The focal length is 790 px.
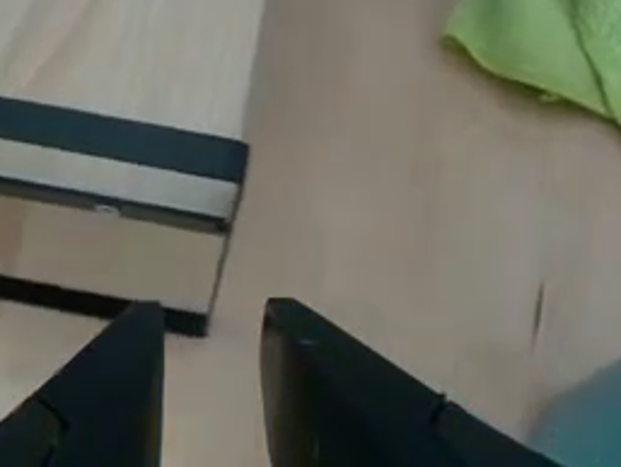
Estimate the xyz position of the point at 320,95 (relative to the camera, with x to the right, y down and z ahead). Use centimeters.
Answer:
(0.3, -7.0, 40.3)

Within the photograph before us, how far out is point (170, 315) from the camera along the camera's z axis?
0.346 meters

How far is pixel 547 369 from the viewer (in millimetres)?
374

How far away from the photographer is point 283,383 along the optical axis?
3.67 inches

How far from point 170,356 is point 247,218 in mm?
75

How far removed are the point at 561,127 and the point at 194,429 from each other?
0.772ft

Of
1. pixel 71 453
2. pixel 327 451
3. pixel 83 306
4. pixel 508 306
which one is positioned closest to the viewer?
pixel 71 453

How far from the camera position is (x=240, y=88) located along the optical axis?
0.754ft

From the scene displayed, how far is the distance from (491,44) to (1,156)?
0.278m

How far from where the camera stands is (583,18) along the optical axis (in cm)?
42.0

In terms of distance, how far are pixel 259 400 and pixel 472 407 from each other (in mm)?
91

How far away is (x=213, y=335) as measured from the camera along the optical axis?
35.0 cm

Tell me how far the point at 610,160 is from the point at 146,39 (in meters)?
0.268

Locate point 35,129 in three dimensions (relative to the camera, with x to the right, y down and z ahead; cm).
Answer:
(-6.6, -2.5, 17.9)

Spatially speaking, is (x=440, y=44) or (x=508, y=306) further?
(x=440, y=44)

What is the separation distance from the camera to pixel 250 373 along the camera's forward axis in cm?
34.8

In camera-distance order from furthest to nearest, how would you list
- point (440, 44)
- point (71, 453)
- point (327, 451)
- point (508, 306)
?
point (440, 44) > point (508, 306) > point (327, 451) > point (71, 453)

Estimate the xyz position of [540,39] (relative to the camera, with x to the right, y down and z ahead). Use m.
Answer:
(0.109, -0.095, 0.411)

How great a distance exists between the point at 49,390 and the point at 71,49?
174 mm

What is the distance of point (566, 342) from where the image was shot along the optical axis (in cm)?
38.0

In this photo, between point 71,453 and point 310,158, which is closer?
point 71,453

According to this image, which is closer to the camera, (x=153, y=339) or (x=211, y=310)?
(x=153, y=339)

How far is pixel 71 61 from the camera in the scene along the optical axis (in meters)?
0.223
